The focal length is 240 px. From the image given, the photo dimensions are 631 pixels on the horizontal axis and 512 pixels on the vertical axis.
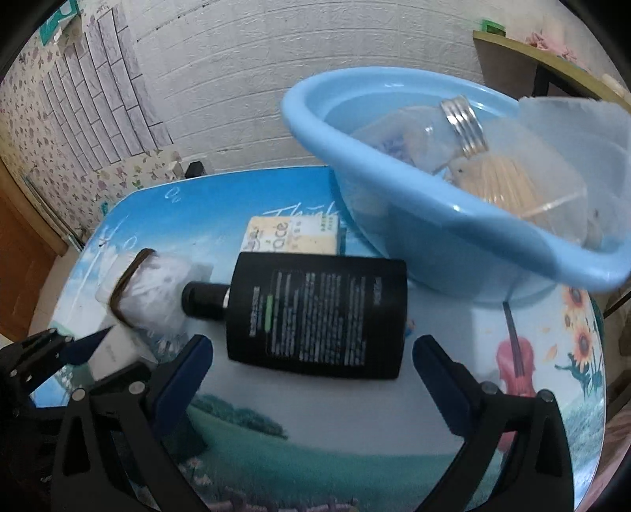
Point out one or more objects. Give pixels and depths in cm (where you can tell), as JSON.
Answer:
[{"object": "silver cap", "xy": [465, 126], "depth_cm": 8.0}, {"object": "blue basin", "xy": [454, 232], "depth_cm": 5.5}, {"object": "clear plastic box", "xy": [568, 166]}, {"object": "small cream box", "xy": [294, 236], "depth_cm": 14.8}, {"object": "flat black bottle", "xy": [320, 315], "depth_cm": 11.0}]

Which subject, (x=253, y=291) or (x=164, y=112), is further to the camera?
(x=164, y=112)

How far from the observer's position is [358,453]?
9.3 centimetres

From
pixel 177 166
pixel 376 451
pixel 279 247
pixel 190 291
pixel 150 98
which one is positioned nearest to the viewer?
pixel 376 451

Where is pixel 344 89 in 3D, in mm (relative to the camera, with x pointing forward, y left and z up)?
(163, -26, 148)

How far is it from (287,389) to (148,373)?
0.087 metres

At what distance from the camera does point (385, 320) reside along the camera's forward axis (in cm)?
10.4

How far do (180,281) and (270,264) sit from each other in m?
0.067

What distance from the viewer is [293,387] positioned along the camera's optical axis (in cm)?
11.8

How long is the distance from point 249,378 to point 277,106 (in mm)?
649

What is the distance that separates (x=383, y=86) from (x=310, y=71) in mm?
417

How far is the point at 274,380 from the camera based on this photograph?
0.396ft

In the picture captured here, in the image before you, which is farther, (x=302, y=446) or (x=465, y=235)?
(x=302, y=446)

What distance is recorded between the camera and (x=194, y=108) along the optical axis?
1.743 ft

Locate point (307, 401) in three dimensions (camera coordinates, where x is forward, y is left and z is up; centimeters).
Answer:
(11.2, 0.3, -7.1)

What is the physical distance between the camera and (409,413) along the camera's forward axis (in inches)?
4.00

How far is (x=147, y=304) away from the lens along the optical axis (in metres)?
0.131

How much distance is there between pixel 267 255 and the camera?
12.3 cm
